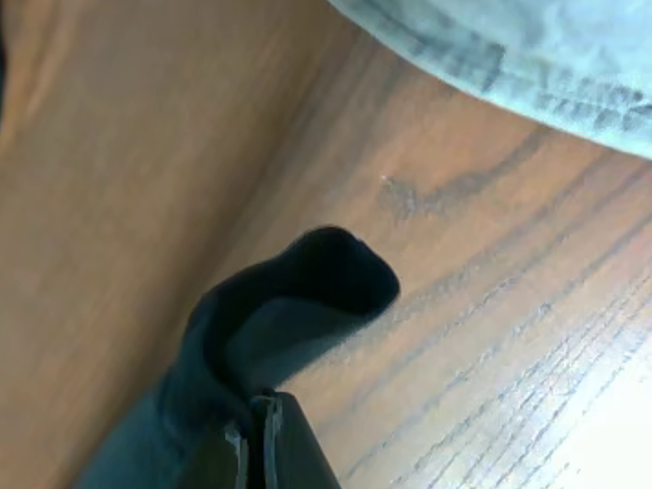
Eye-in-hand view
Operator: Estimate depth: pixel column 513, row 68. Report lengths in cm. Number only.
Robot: 22.5
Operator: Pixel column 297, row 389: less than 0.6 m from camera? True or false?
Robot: true
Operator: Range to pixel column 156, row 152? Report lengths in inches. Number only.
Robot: 11.5
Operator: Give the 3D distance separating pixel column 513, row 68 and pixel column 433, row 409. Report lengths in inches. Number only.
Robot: 5.7
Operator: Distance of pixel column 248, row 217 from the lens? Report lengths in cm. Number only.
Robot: 28.2
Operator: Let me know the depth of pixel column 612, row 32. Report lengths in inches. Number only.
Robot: 8.3
